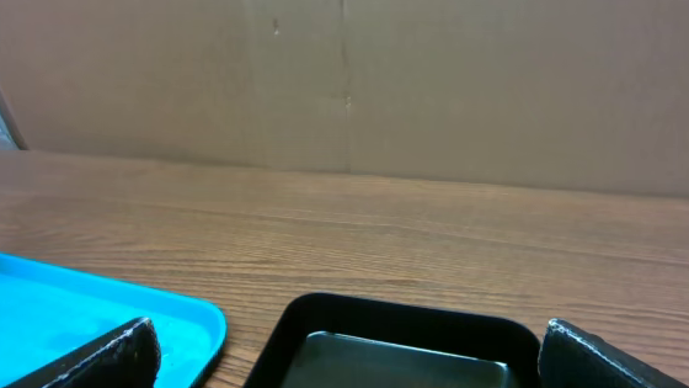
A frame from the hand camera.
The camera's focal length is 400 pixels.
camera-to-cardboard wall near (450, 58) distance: 21.3 inches.
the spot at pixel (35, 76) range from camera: 30.9 inches.
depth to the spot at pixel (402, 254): 17.7 inches.
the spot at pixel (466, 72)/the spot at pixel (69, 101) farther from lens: The spot at pixel (69, 101).
